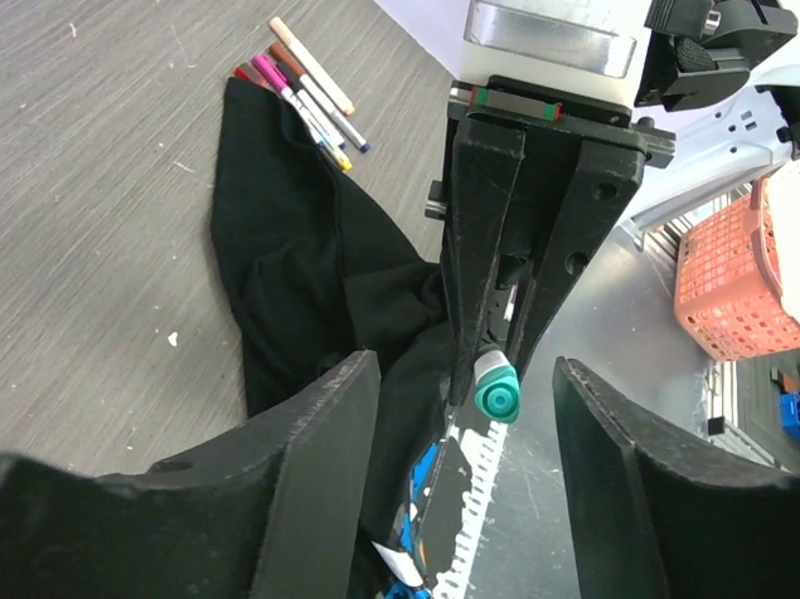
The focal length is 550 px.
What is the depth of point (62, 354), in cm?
36.2
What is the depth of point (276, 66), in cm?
54.6
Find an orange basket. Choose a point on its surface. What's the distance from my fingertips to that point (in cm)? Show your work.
Where the fingertips would meet: at (461, 365), depth ≈ 14.9 cm
Orange basket: at (732, 316), depth ≈ 81.6 cm
Ahead = object depth - fingertip depth = 81.6 - 14.9 = 66.7 cm
Right of the fingertips ≈ 39.6 cm
Down from the fingertips ≈ 0.6 cm
Total distance = sqrt(ahead^2 + right^2 + down^2) = sqrt(66.7^2 + 39.6^2 + 0.6^2) = 77.6 cm
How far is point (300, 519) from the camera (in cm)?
7.8
